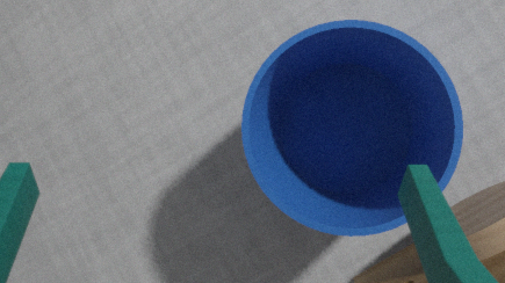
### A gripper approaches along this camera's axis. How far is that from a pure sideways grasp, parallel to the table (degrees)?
80°

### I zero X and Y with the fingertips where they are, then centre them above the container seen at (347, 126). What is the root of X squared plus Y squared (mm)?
30 millimetres

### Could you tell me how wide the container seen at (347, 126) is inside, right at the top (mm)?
57 millimetres

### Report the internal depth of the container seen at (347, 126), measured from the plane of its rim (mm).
66 millimetres

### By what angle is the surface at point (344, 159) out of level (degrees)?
0°

